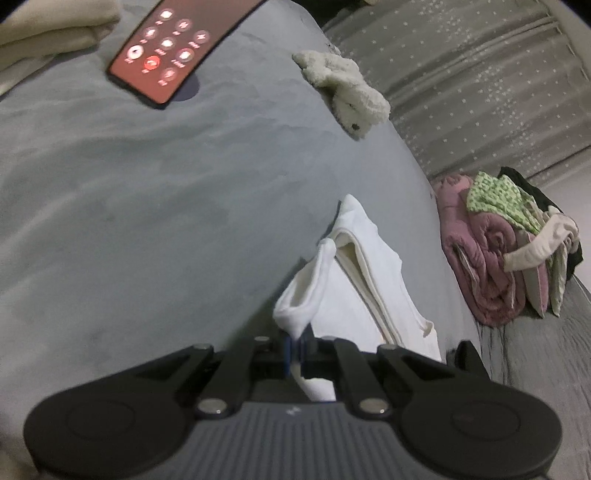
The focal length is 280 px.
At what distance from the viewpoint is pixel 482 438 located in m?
0.04

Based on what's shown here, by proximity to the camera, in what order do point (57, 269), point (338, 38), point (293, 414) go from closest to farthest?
point (293, 414), point (57, 269), point (338, 38)

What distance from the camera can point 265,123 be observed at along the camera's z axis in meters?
0.30

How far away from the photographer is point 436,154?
2.02m

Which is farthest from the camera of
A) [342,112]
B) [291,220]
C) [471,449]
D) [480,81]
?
[480,81]

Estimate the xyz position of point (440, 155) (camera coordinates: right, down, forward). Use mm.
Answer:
(1258, -912, 2012)

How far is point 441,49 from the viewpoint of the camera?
4.934ft

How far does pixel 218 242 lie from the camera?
7.46 inches

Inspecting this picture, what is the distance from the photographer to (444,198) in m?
1.17

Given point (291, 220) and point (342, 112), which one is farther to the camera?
point (342, 112)

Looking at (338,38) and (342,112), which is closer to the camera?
(342,112)

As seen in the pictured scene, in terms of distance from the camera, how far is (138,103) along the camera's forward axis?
0.17 metres

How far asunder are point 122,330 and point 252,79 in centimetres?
35.6

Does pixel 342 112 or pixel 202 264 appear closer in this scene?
pixel 202 264

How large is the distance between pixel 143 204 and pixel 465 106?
248.5 cm

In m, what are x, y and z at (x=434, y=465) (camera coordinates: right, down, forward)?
(0.027, 0.040, 0.037)

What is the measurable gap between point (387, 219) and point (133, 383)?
0.51m

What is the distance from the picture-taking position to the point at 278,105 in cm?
34.8

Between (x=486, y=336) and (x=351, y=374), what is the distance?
1.18 meters

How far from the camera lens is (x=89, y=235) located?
121 millimetres

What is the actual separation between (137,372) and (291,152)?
30.2 cm

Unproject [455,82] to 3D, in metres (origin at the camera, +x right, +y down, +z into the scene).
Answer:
(1.319, -1.460, 1.613)

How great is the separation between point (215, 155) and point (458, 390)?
0.756 ft
